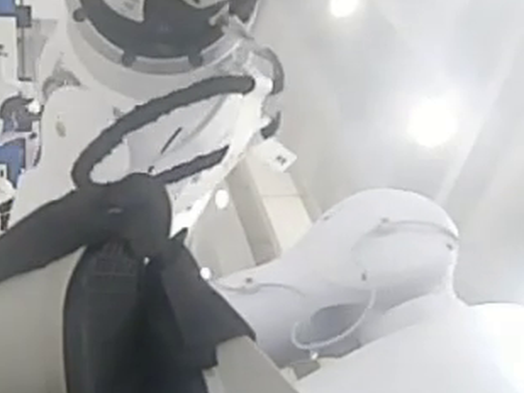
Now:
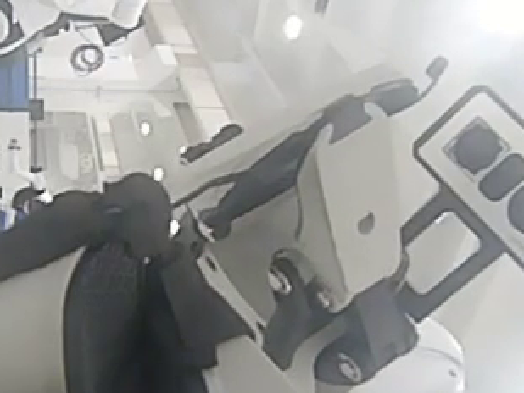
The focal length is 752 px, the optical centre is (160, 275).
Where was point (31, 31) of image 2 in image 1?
out of view
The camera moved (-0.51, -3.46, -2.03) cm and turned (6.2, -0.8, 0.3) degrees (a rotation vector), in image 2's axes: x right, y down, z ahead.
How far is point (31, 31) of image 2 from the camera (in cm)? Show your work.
Match in image 1: out of view, so can't triangulate
Estimated depth: about 250.0 cm
